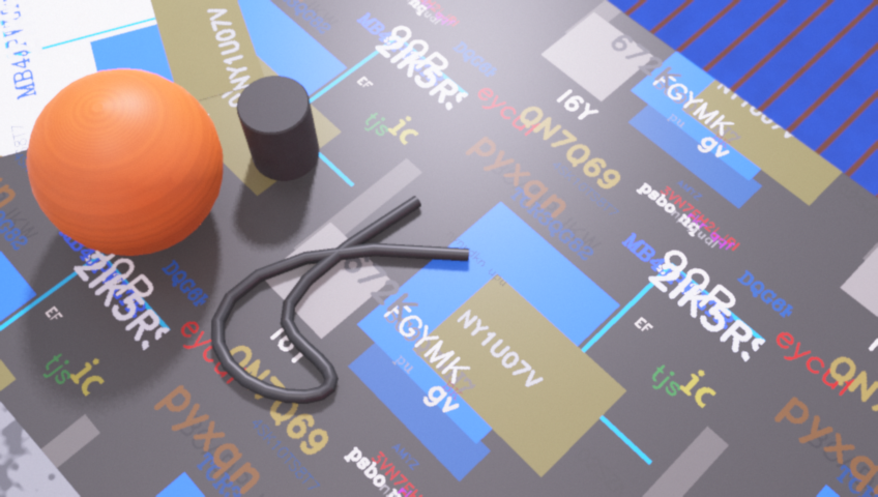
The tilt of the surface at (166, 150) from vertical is 42 degrees.
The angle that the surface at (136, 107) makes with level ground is 23 degrees.
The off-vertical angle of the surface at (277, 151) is 0 degrees.
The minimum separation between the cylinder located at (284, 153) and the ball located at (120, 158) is 0.9 centimeters.
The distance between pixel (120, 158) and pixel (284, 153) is 6.8 centimeters.
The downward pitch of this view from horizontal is 62 degrees.
